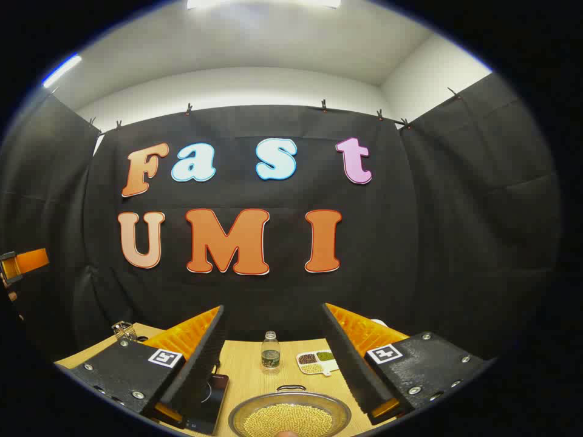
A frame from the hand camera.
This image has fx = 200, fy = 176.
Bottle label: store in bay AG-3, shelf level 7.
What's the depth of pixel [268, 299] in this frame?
29.7in.
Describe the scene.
A fisheye view shows two gripper jaws with orange tips above a light wooden table. On the table are a metal pan full of small yellowish grains or beans, a clear bottle and a white divided tray. Black curtains hang behind, with large colourful letters on them.
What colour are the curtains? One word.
Black
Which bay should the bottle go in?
Bay AG-3
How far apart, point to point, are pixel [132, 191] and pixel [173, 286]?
21.3in.
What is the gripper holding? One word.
Nothing
